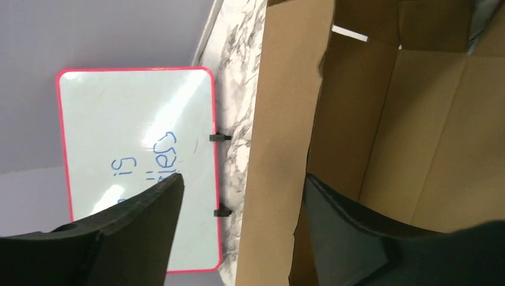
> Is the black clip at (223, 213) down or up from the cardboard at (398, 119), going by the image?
Down
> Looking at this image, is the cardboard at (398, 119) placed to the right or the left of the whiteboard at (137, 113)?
Right
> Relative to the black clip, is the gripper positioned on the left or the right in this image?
Right
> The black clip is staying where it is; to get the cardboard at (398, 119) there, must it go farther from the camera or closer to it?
Farther
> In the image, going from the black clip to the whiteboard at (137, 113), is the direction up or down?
Up
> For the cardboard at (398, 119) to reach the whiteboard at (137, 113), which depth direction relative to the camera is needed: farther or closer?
Farther
